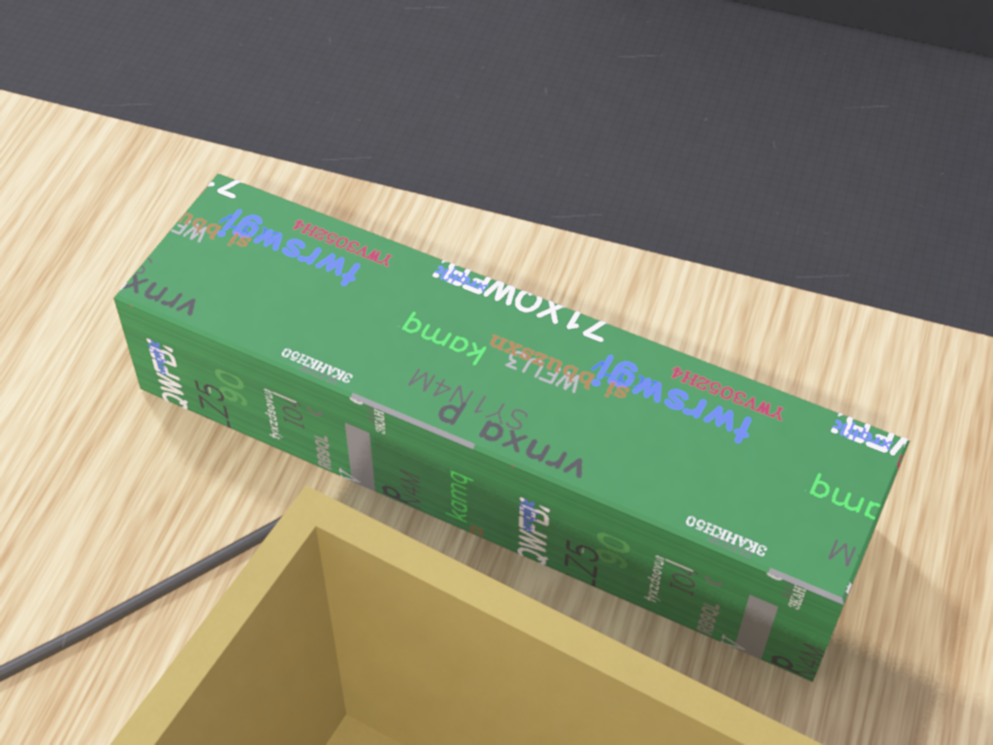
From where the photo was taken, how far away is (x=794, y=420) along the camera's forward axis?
34.1 cm

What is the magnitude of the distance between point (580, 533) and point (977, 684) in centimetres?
9.5

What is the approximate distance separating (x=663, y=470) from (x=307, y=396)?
0.08 metres

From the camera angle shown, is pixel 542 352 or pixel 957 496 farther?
pixel 957 496

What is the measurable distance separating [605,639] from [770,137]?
1355mm

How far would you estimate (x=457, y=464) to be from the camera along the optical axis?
1.131 feet

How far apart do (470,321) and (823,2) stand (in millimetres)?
1387

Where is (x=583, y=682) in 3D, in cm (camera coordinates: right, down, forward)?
(1.5, 5.3, 26.3)

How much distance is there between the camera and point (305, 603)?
0.934 ft

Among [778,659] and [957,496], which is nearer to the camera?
[778,659]

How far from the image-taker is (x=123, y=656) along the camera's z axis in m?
0.35

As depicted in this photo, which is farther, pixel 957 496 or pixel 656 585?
pixel 957 496

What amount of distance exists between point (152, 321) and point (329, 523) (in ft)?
0.35

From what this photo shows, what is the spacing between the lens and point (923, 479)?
377 millimetres

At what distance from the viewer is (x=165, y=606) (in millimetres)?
354

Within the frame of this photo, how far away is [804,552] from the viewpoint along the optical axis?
321 millimetres

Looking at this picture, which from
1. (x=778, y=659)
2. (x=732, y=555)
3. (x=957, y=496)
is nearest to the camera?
(x=732, y=555)

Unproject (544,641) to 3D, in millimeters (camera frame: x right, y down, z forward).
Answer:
(8, 45, 260)

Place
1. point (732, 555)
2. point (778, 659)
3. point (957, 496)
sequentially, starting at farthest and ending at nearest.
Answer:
point (957, 496) > point (778, 659) > point (732, 555)

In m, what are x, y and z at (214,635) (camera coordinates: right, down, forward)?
(-0.047, 0.044, 0.260)

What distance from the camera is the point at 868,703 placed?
1.121 feet

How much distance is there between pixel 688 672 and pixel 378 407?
91 mm

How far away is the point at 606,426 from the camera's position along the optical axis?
340mm
